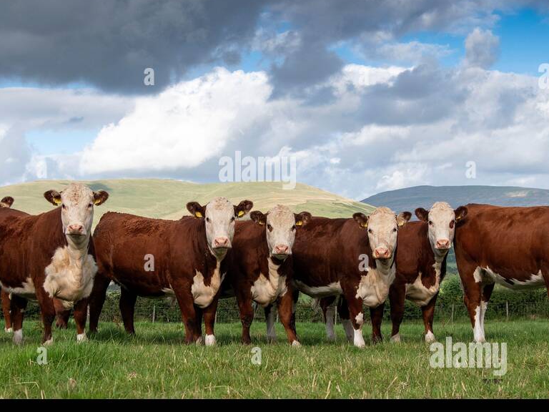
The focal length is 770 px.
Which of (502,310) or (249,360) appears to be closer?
(249,360)

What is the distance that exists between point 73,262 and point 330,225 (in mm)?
5213

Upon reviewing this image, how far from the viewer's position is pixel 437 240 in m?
14.6

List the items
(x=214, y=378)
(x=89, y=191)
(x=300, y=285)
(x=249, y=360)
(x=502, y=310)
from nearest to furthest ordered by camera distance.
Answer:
(x=214, y=378) → (x=249, y=360) → (x=89, y=191) → (x=300, y=285) → (x=502, y=310)

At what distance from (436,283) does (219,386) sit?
846cm

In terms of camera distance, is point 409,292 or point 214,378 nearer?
point 214,378

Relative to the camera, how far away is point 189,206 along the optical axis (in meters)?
13.9

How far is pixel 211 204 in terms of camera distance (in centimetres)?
1368

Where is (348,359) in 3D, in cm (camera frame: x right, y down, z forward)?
(98, 204, 1023)

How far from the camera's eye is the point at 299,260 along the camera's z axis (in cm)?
1521

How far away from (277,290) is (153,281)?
8.12 ft

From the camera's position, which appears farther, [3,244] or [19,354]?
[3,244]

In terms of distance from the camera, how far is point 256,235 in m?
14.6

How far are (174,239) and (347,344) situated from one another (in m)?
3.74

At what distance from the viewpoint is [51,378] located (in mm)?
8009

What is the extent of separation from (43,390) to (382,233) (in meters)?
7.89

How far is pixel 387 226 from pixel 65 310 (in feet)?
19.5

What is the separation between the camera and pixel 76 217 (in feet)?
41.5

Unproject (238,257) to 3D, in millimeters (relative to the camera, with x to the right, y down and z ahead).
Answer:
(-679, 960, 14390)

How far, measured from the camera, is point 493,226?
15.3 metres

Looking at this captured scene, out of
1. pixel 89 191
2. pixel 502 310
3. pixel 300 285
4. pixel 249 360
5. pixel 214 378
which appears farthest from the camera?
pixel 502 310

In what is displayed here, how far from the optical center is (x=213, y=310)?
541 inches

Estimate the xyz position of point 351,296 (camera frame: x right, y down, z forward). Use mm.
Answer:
(1419, 1672, 14212)
